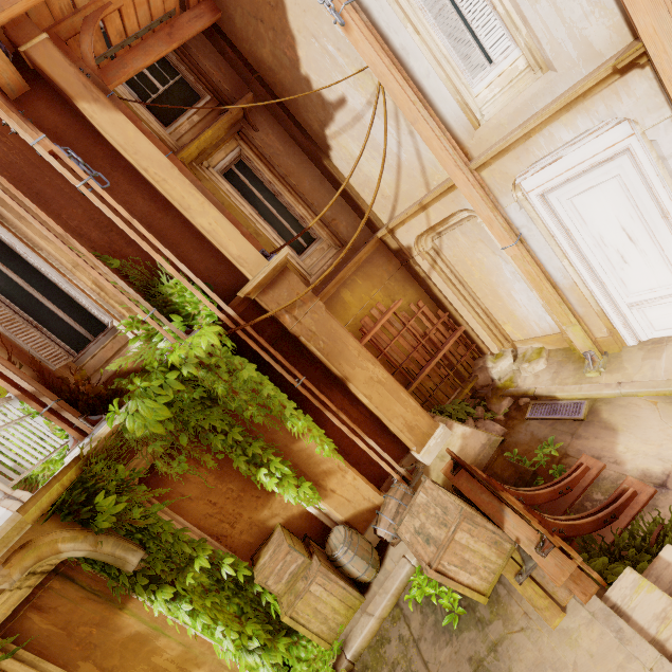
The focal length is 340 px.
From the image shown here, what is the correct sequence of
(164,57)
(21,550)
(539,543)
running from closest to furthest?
(21,550) → (539,543) → (164,57)

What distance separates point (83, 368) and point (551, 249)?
25.3ft

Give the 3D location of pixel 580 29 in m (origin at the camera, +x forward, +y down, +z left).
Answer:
(3.98, -3.62, -2.89)

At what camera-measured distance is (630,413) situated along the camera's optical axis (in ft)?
18.5

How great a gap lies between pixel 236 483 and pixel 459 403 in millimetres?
5499

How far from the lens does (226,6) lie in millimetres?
6060

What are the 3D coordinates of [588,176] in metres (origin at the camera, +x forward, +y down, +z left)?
(4.93, -2.33, -3.70)

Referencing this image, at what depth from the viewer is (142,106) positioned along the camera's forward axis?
21.4 feet

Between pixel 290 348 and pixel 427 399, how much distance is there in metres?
4.10

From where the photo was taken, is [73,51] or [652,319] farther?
[652,319]

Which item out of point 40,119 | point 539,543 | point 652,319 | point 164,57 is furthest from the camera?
point 164,57

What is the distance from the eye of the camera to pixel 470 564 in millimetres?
4001

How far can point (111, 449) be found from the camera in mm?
4431

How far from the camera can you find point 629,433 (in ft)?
17.8

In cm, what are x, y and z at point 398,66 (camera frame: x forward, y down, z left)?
(499, -398, -92)

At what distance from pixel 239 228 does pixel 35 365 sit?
3.30 meters

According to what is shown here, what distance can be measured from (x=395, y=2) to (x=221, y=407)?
6287mm

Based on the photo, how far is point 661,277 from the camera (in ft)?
17.7

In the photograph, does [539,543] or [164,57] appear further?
[164,57]

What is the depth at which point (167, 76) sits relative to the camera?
6.78 metres

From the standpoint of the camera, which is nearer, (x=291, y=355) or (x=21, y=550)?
(x=21, y=550)

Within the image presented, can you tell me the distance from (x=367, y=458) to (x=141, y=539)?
140 inches

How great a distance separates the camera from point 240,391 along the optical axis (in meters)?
4.72
